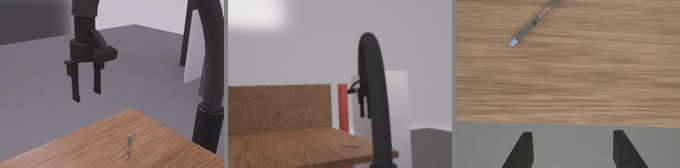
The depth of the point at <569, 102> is 25.8 cm.
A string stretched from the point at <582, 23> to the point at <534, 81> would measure 10.9 cm.
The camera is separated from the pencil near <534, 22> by 23.2 cm.
